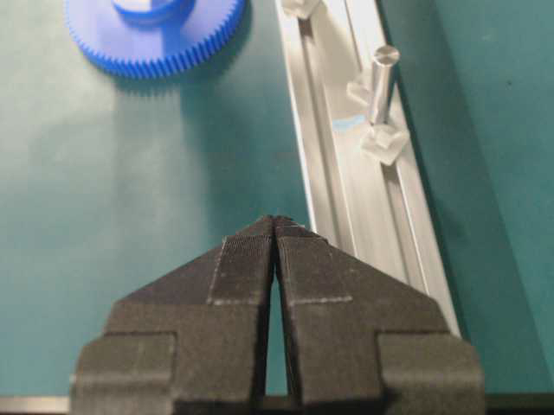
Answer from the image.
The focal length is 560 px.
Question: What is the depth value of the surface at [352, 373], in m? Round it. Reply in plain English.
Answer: The range from the camera to the surface at [352, 373] is 0.08 metres.

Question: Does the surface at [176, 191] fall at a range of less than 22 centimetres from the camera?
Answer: no

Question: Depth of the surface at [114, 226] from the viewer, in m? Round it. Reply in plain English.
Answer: The surface at [114, 226] has a depth from the camera of 0.32 metres.

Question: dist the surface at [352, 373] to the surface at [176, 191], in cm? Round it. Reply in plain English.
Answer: The vector from the surface at [352, 373] to the surface at [176, 191] has a length of 26 centimetres.

